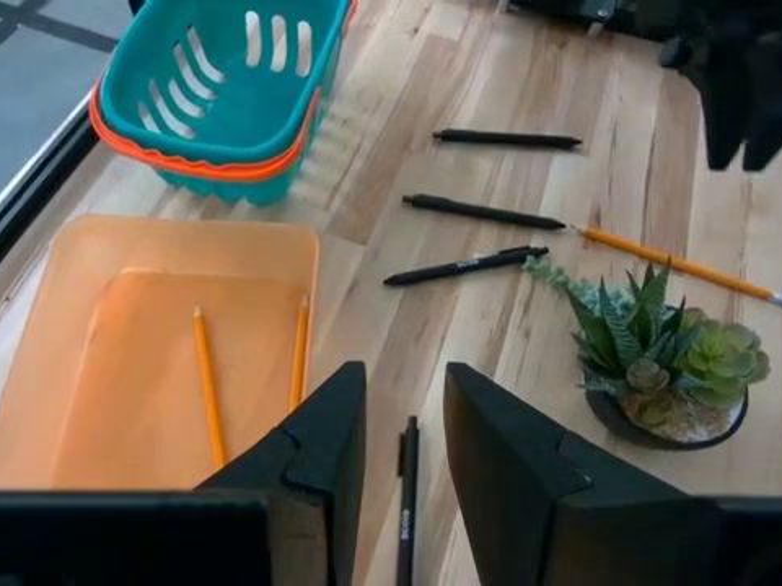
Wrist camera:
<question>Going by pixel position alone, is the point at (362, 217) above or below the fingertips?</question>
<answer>Above.</answer>
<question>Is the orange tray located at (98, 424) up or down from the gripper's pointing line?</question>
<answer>Down.</answer>
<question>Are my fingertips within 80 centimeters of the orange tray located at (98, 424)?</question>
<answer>Yes.</answer>
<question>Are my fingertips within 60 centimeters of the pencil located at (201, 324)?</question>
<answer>Yes.</answer>
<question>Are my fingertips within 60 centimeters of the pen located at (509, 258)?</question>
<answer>Yes.</answer>
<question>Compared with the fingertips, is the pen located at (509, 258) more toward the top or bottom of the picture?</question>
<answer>Top.</answer>
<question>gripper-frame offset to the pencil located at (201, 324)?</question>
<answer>13.8 centimeters to the left, 10.4 centimeters down, 27.9 centimeters forward.</answer>
